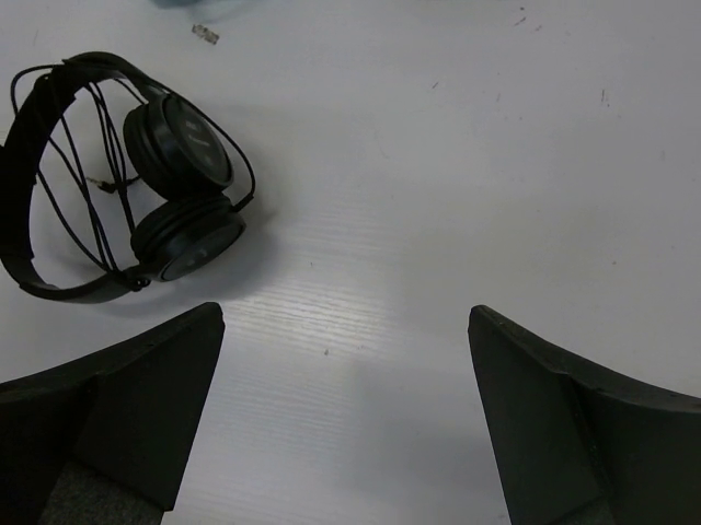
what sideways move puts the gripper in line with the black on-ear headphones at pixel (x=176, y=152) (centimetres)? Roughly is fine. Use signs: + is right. -10
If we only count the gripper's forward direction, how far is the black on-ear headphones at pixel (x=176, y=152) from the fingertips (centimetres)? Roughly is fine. 12
